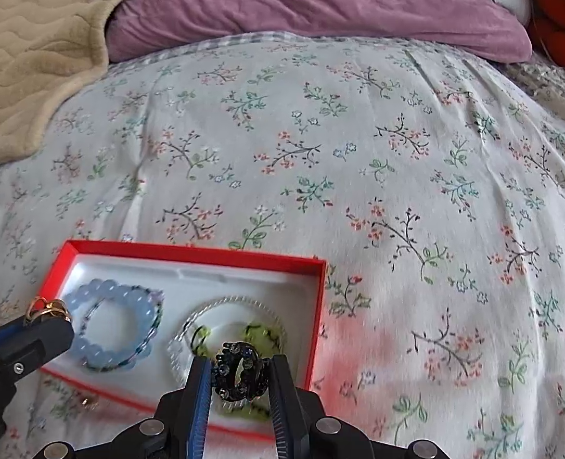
Work out how far the point at (433, 268) is from the point at (63, 148). Report lengths in millimeters. Digits only. 429
Work out how far the point at (269, 258) is from the point at (33, 144). Report lengths in millimeters. Digits only. 416
Work out how far the point at (30, 87) is from the point at (41, 113). Report lengths in millimeters. Digits only. 168
Report the depth value at the point at (63, 148). Report lengths in millimeters. Digits only. 336
